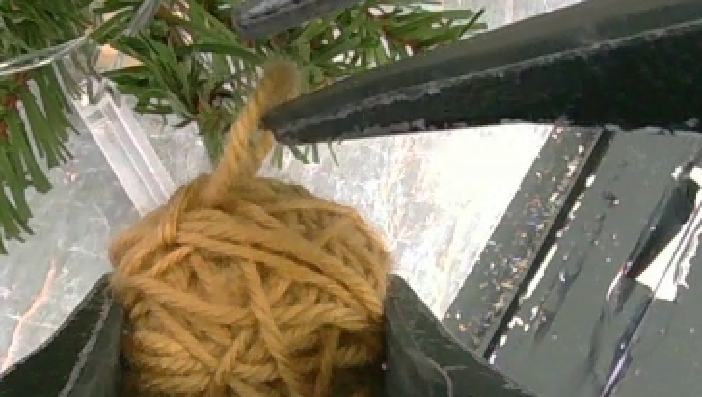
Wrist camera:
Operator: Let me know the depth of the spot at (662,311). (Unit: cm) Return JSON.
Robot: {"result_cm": 45.8}
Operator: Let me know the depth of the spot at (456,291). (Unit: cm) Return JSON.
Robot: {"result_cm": 44.1}
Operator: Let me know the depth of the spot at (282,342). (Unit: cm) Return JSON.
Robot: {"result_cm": 11.1}
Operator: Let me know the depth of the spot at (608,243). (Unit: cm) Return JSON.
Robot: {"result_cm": 45.6}
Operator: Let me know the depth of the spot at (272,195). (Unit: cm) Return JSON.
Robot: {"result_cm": 12.6}
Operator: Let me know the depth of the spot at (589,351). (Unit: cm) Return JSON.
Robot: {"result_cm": 45.1}
